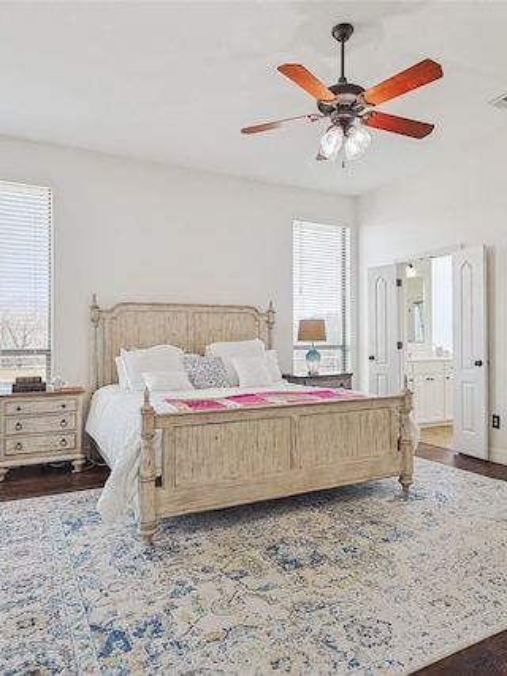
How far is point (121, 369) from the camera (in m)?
4.664
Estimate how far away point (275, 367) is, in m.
5.070
